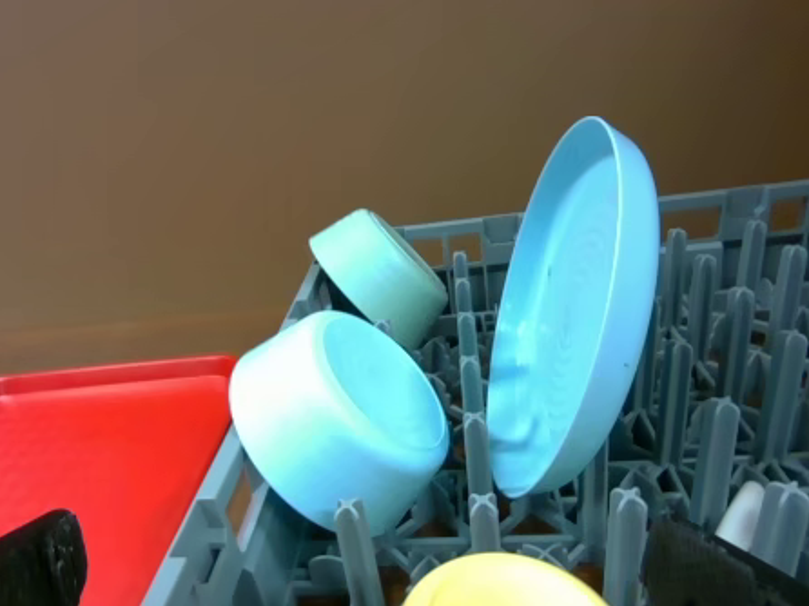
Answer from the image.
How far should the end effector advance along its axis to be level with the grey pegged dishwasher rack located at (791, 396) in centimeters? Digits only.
18.8
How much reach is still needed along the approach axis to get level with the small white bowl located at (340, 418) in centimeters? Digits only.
13.9
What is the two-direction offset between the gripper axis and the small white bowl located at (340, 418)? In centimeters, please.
left by 1.1; down by 6.8
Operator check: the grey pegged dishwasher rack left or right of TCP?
right
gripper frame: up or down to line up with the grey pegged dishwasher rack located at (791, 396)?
down
